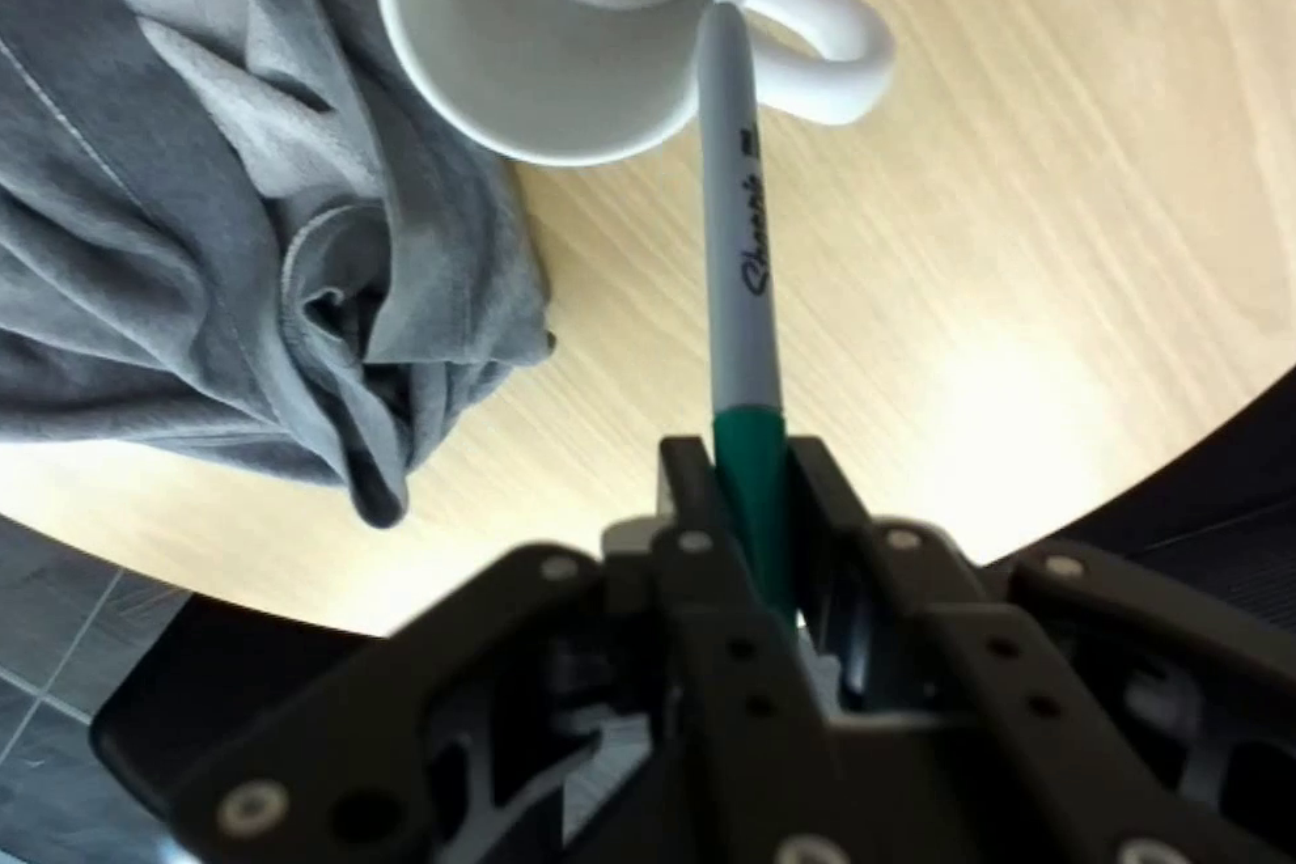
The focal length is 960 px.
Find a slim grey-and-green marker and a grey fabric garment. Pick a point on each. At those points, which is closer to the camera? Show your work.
Slim grey-and-green marker: pixel (735, 194), depth ≈ 17.8 cm
Grey fabric garment: pixel (113, 220), depth ≈ 36.6 cm
Comparison: 17.8 < 36.6
Answer: slim grey-and-green marker
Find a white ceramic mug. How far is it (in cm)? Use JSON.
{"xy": [542, 11], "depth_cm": 31.3}
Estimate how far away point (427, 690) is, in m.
0.10
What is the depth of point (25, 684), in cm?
258.1
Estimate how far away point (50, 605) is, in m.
2.29
